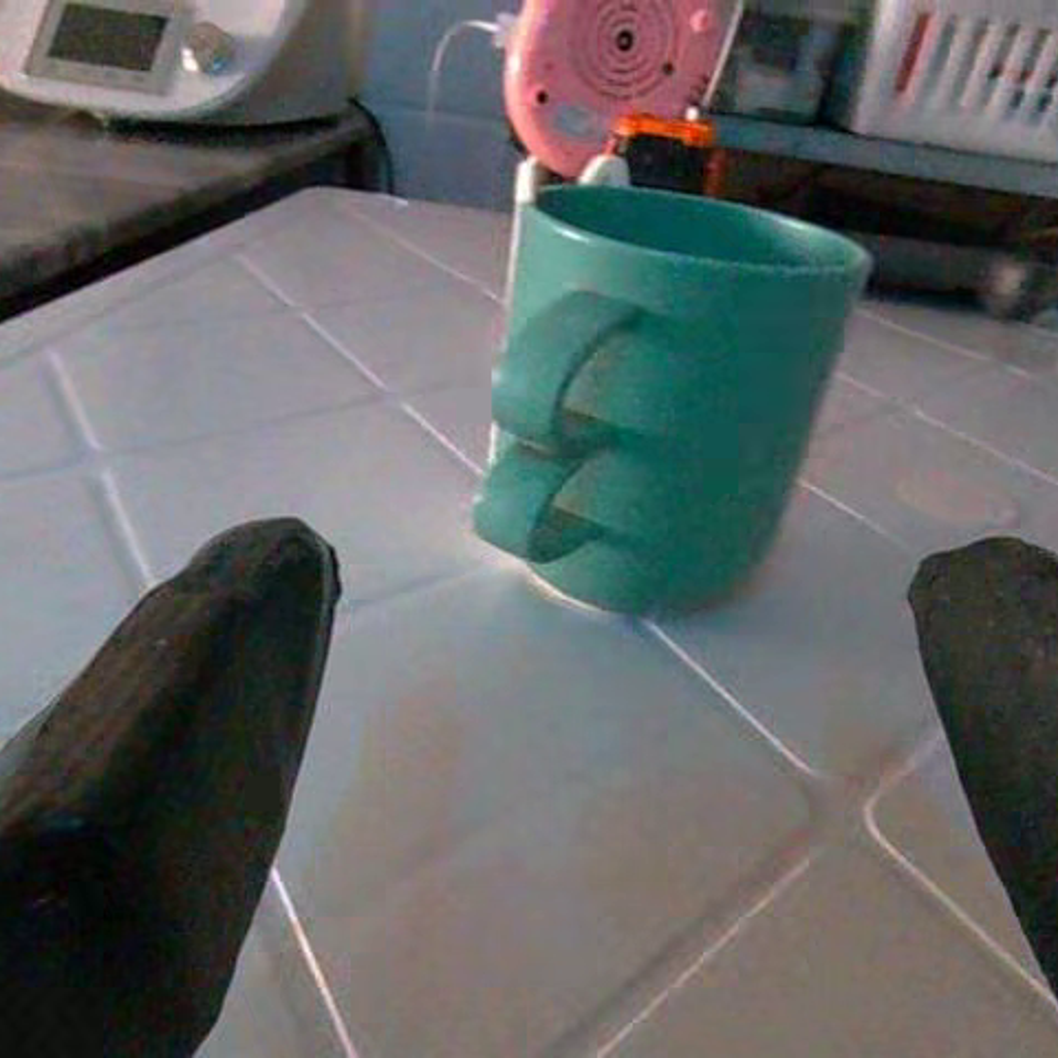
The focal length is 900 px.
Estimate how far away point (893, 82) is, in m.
0.577
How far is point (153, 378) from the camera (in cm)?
31.7
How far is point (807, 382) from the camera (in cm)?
19.2
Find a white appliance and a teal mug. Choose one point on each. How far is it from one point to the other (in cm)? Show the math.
White appliance: pixel (157, 60), depth ≈ 69.3 cm
Teal mug: pixel (675, 325), depth ≈ 17.6 cm
Gap across the image ≈ 44.6 cm
Depth gap = 69.3 − 17.6 = 51.7 cm
Straight-line distance = √(gap across the image² + depth gap²) = √(44.6² + 51.7²) = 68.3 cm
